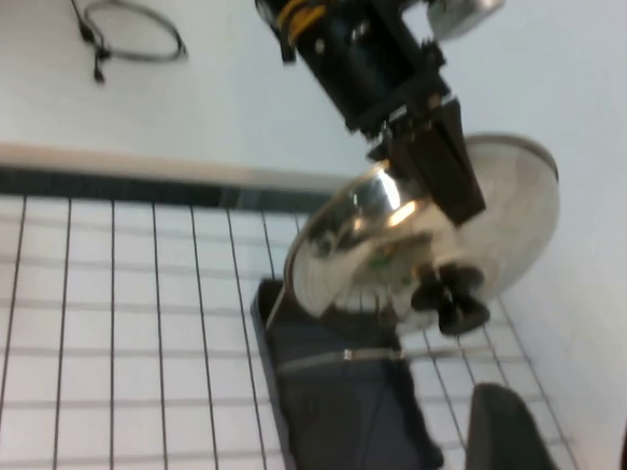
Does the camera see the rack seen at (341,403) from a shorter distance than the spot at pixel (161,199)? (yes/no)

yes

